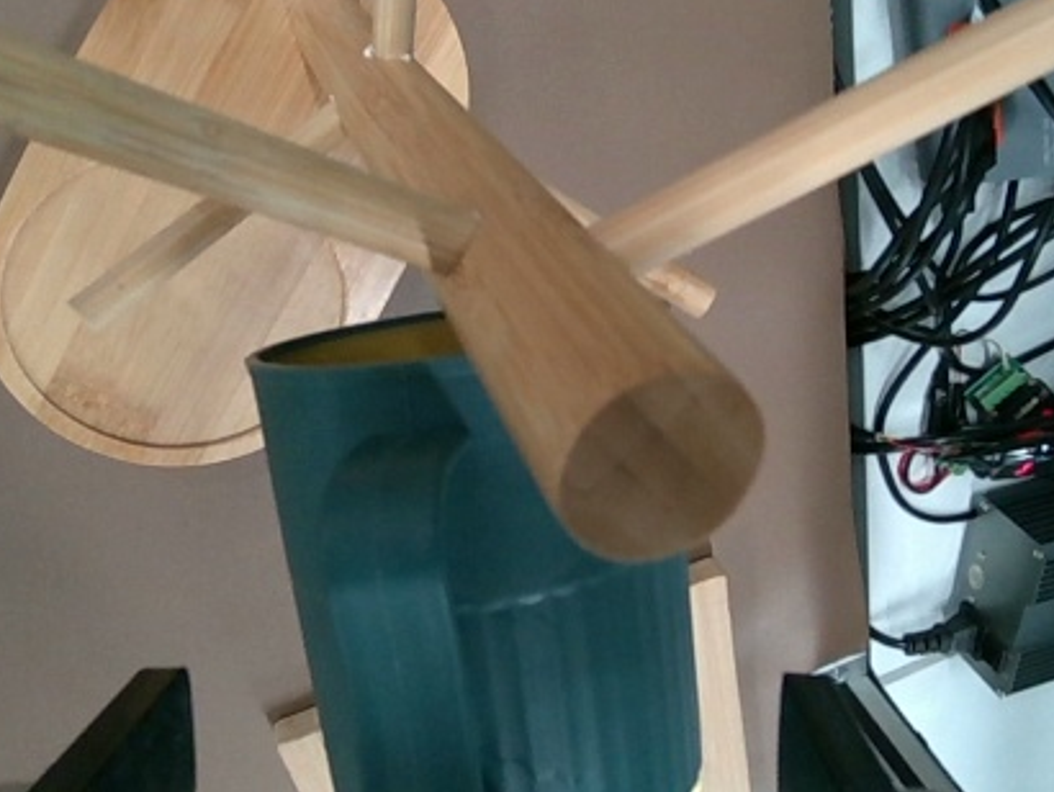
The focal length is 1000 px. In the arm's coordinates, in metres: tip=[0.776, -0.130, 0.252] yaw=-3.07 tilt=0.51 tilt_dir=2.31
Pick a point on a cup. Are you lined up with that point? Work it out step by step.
Cup: pixel (492, 680)
Spot straight below the gripper: (485, 729)
Gap right in the picture ≈ 0.001 m
Gap up in the picture ≈ 0.014 m
Picture right, in the arm's axes = (cos(yaw), sin(yaw)) = (cos(-3.07), sin(-3.07)) = (-0.997, -0.072)
Picture up, in the arm's axes = (-sin(yaw), cos(yaw)) = (0.072, -0.997)
Move = gap right × picture right + gap up × picture up = 0.001 × (-0.997, -0.072) + 0.014 × (0.072, -0.997) = (0.000, -0.014) m
Goal = tip + move = (0.776, -0.130) + (0.000, -0.014) = (0.776, -0.144) m
Distance to move = √(0.000² + (-0.014)²) = 0.014 m
Lined up (within 0.02 m)? 0.014 < 0.02, so yes
